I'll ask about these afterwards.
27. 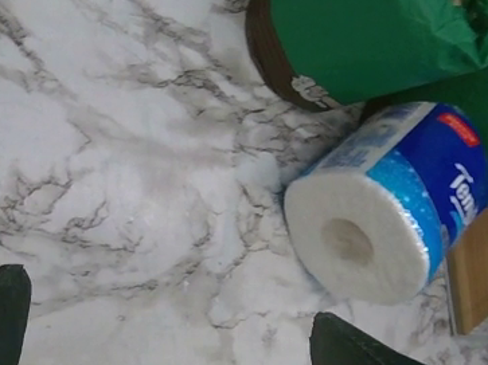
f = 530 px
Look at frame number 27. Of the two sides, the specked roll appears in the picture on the right.
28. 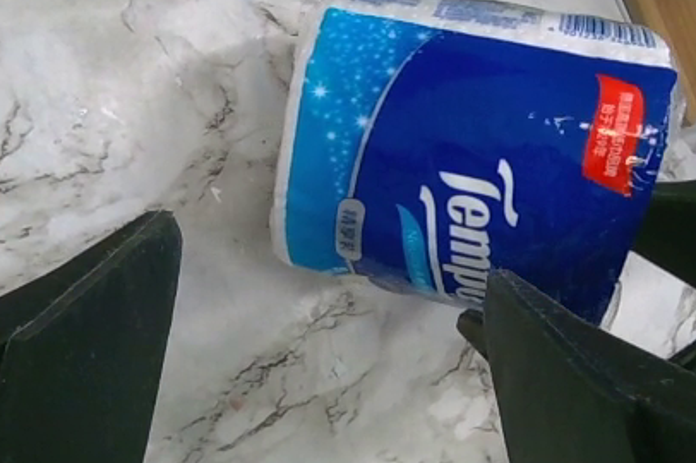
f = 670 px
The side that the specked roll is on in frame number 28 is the right.
